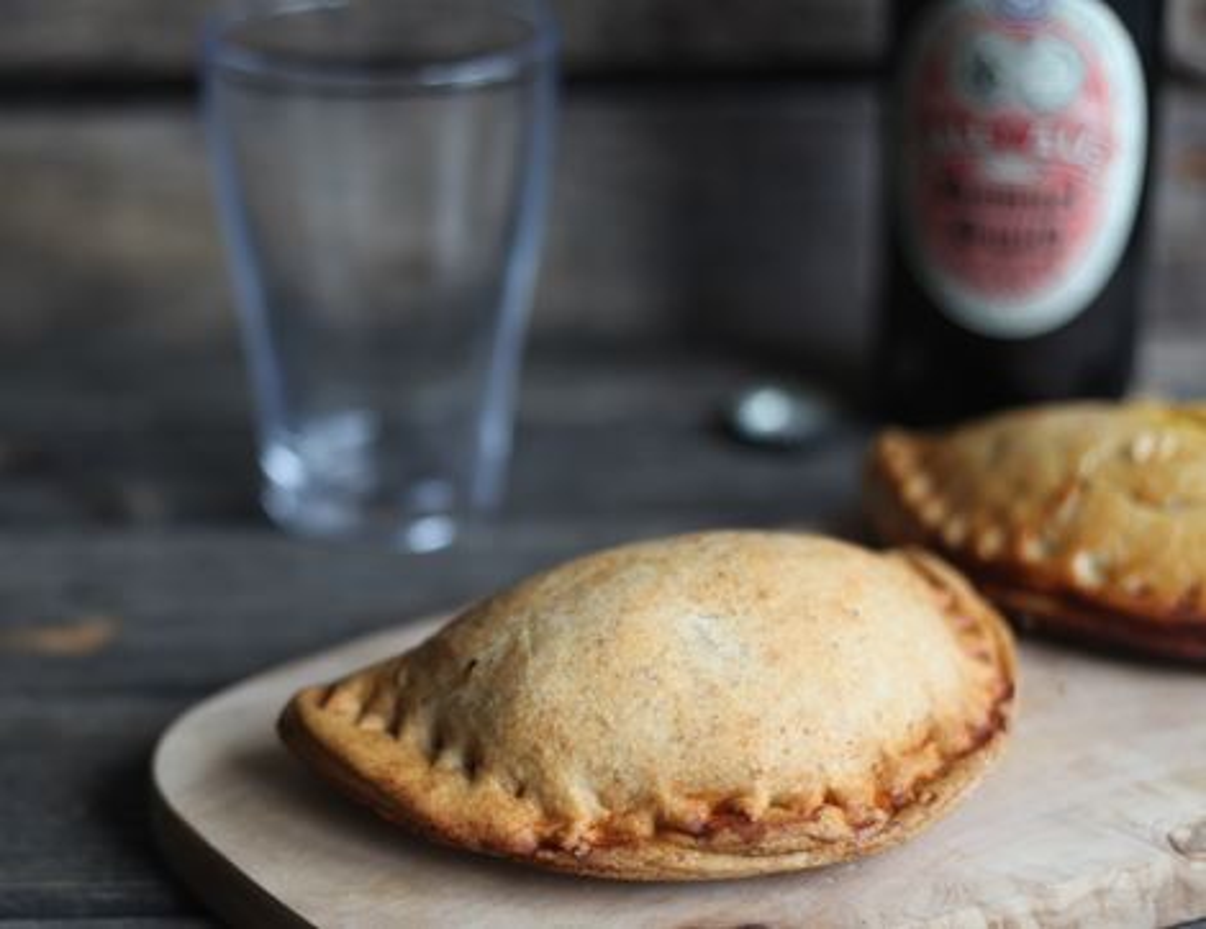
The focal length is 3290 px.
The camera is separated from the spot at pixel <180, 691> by 31 inches.
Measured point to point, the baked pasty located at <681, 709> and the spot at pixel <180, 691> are 7 inches apart.
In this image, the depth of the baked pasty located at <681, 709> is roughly 26 inches.
